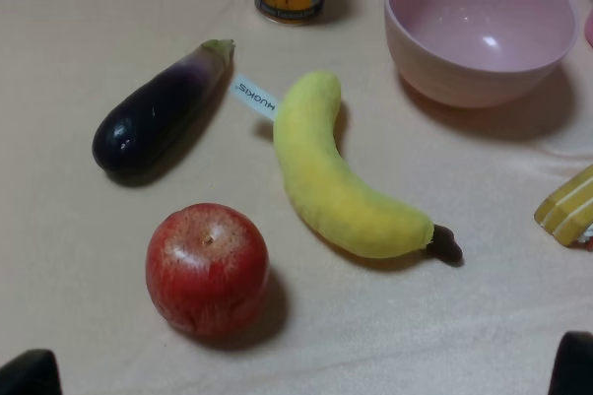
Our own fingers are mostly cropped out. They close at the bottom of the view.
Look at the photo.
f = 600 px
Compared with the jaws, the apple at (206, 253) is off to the left.
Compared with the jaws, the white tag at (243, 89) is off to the left.
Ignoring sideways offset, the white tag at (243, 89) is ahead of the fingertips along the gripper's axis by 34.6 cm.
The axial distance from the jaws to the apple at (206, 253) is 19.8 cm.
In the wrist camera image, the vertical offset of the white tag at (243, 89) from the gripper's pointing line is 0.5 cm up.
